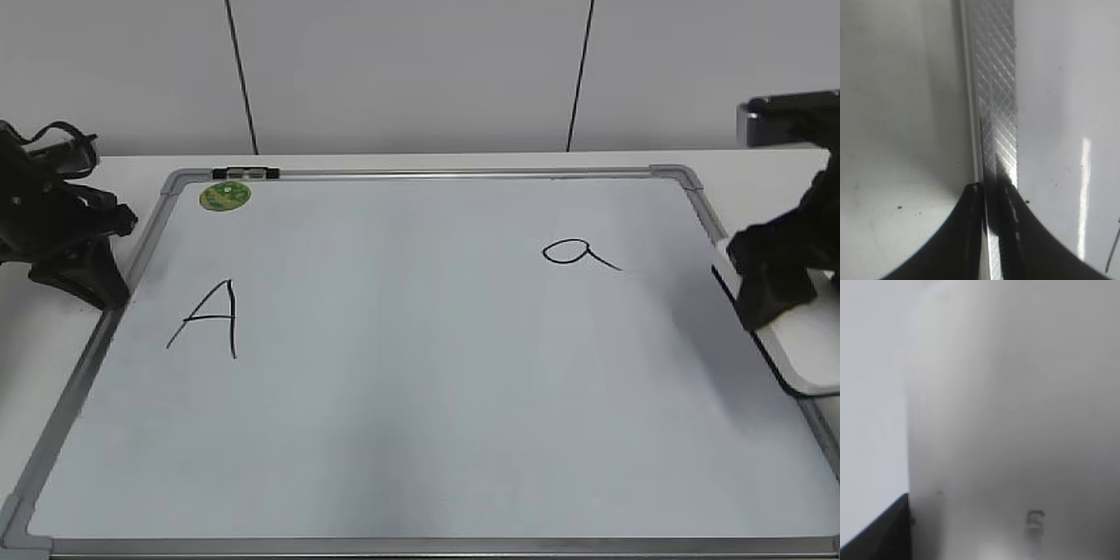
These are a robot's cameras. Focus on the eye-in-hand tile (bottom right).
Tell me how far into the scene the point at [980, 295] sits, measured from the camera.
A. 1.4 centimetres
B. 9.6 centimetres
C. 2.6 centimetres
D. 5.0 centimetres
B. 9.6 centimetres
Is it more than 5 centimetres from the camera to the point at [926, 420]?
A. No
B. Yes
B. Yes
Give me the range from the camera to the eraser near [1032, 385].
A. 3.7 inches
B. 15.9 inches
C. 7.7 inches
A. 3.7 inches
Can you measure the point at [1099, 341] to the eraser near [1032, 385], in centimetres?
1.8 centimetres
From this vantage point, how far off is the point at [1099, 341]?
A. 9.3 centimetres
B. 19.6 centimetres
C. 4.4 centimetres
A. 9.3 centimetres
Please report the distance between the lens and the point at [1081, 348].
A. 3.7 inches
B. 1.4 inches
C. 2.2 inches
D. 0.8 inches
A. 3.7 inches
